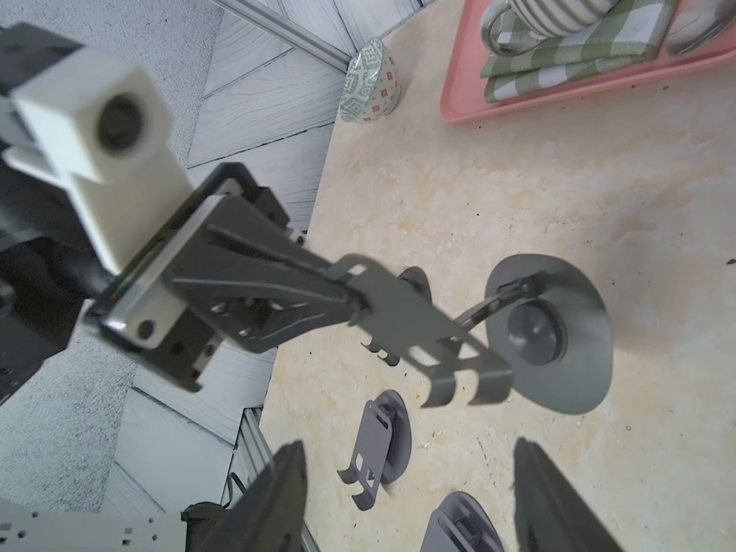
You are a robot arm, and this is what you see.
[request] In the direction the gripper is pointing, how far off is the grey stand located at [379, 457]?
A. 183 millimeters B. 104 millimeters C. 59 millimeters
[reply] A
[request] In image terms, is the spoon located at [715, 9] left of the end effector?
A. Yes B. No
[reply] B
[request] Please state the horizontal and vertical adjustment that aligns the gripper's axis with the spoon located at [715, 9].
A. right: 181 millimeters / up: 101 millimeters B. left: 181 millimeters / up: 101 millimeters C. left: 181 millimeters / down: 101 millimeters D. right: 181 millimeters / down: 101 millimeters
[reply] A
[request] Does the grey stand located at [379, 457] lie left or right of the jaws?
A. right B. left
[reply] B
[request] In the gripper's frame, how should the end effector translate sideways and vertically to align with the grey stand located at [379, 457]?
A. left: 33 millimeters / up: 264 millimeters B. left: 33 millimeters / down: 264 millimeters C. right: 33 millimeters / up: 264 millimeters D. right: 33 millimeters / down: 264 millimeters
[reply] B
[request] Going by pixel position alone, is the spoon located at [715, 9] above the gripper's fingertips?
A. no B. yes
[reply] B
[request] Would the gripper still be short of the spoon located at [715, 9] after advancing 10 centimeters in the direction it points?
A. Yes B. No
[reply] A
